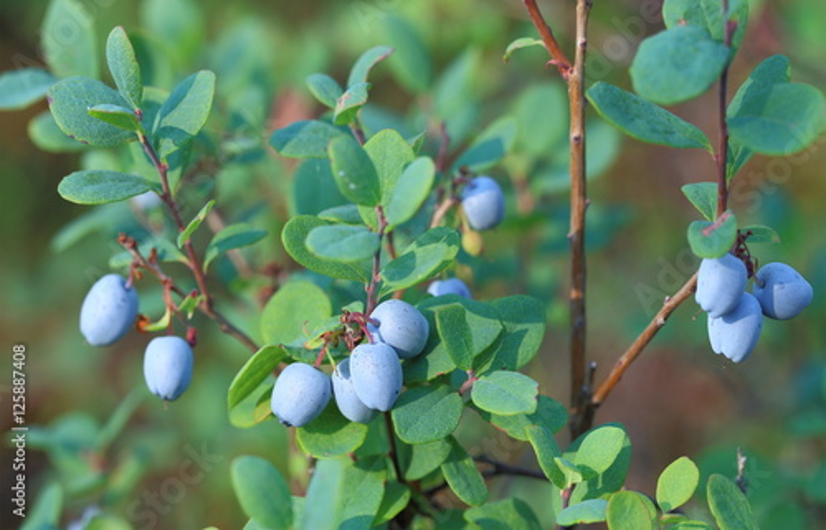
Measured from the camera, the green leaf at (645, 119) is 19.5 cm away.
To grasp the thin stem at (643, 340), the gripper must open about 0.2 cm.
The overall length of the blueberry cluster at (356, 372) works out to 2.7 cm.
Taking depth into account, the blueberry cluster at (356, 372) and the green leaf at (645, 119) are 5.6 cm apart.
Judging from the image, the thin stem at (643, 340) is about 3.0 cm long.
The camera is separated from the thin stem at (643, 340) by 22.1 cm.
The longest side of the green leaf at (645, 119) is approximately 1.9 cm.
